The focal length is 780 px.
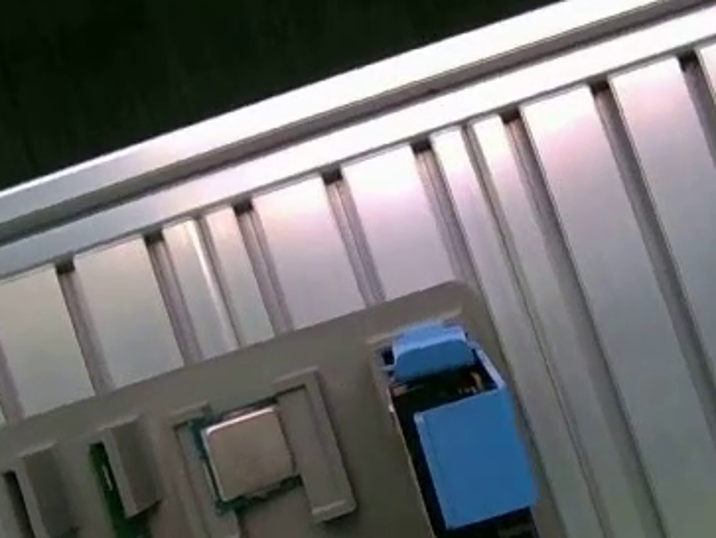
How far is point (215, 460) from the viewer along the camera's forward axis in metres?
0.306

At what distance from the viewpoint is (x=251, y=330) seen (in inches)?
12.90

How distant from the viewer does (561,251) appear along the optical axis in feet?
1.061

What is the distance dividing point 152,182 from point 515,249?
0.513 feet

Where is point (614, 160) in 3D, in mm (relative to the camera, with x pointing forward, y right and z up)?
(324, 108, 46)

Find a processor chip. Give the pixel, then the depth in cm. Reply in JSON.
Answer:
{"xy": [247, 450], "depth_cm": 30.8}

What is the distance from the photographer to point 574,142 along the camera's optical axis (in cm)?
32.5

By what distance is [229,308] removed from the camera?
1.083 ft

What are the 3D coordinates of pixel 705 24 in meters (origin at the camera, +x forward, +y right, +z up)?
(0.324, 0.147, 0.104)

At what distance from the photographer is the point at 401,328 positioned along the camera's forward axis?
317 millimetres

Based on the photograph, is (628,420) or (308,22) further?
(308,22)

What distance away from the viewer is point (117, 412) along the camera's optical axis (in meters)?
0.322

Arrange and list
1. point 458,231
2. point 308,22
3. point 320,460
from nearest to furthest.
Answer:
point 320,460, point 458,231, point 308,22

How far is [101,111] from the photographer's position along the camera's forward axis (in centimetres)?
117.8

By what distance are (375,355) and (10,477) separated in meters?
0.147

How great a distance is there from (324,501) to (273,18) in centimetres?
98.4

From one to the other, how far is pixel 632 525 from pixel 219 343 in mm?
187

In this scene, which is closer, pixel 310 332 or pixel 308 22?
pixel 310 332
